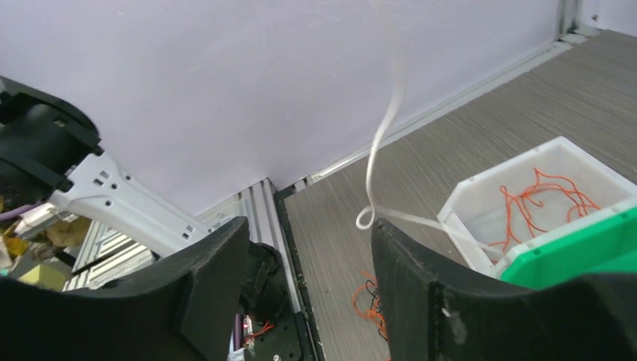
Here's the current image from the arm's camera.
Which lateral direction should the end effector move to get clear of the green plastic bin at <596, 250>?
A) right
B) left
B
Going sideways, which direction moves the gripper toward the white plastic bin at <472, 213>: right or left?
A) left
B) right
B
